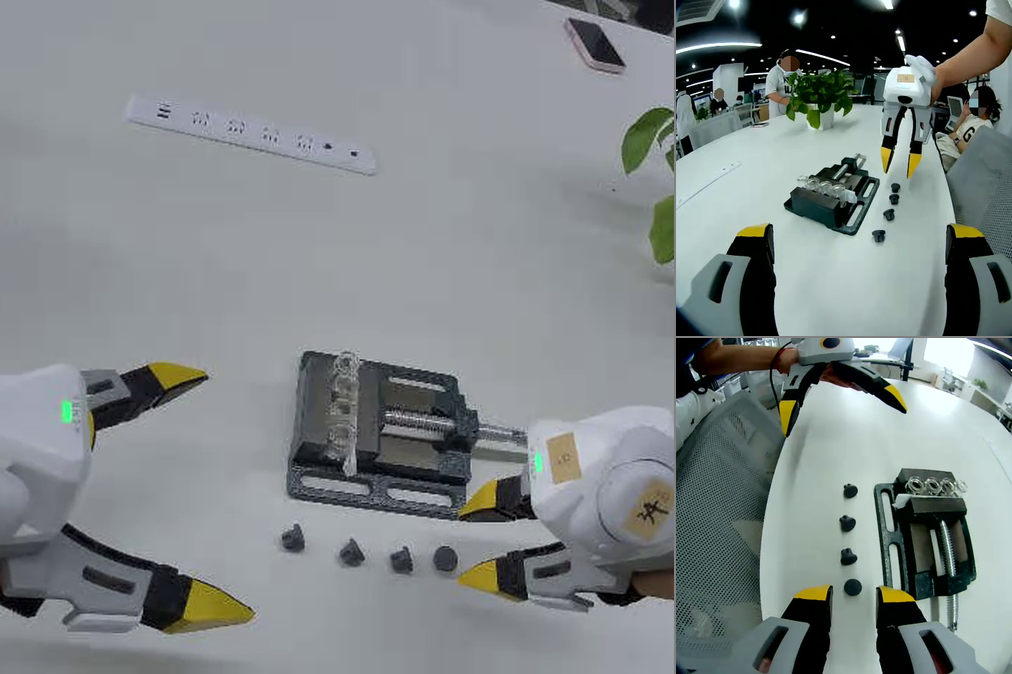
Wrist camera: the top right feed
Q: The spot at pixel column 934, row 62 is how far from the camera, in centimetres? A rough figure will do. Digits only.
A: 402
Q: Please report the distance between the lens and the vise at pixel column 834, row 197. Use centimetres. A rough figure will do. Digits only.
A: 22
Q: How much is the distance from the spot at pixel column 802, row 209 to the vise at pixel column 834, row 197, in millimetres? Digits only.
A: 58
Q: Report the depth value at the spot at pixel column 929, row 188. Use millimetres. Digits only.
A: 294
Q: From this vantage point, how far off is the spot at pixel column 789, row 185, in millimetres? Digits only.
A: 328
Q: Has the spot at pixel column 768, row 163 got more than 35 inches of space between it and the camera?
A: No.
